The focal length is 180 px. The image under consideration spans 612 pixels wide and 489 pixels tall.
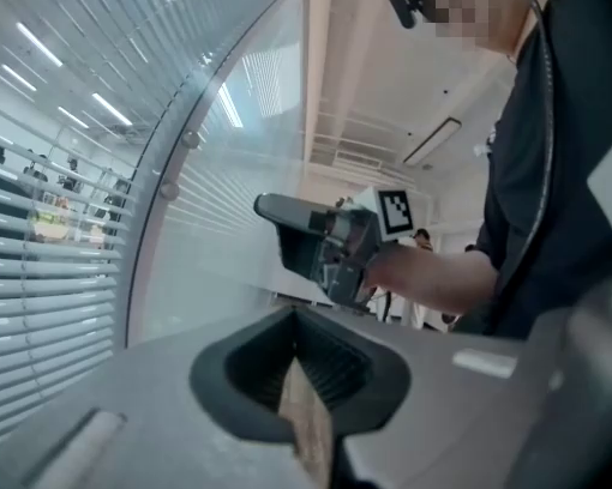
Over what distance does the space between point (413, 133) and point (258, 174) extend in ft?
10.371

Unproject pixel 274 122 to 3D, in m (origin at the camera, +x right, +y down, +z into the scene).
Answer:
(-0.150, -0.611, 0.774)

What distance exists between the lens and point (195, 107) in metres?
0.245

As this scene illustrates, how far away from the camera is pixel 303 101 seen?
128.1 centimetres

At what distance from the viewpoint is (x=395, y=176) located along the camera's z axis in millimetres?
3543

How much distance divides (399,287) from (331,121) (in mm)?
3435

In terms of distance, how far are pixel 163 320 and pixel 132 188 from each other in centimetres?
31.1

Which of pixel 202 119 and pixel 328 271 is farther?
pixel 202 119

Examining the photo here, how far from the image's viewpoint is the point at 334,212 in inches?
7.79

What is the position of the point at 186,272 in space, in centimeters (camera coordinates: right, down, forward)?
(-30.0, 8.1, 40.6)

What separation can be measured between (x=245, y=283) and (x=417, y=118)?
3.262m

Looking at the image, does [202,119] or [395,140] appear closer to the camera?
[202,119]

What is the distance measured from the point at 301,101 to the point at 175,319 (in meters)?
1.716

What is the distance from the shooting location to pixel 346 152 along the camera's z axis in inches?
137.00

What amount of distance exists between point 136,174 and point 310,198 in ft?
11.346

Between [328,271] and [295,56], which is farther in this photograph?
[295,56]

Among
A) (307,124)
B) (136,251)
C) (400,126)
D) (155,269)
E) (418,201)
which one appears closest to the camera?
(136,251)

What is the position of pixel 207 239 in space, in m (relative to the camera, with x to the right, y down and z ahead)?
(-0.281, -0.010, 0.472)

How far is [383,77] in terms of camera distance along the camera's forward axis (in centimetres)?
171.1

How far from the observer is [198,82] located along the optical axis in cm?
22.5

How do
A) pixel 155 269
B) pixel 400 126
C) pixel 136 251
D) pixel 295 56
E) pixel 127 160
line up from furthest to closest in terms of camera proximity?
pixel 400 126 → pixel 295 56 → pixel 155 269 → pixel 136 251 → pixel 127 160

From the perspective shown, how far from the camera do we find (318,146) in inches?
141.16

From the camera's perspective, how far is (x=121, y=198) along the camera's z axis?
0.584ft
